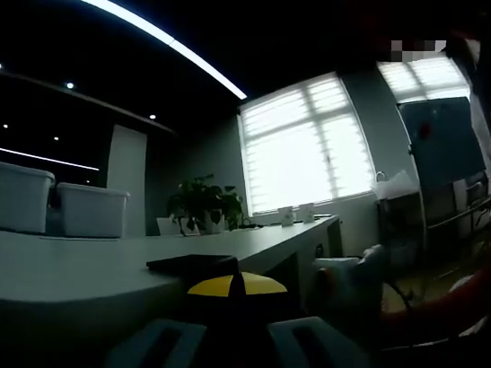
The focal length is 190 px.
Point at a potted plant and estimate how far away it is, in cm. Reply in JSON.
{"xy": [202, 202], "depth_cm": 97.0}
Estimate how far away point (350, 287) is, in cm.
11.4
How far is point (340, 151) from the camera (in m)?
2.036
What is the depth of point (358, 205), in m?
1.778
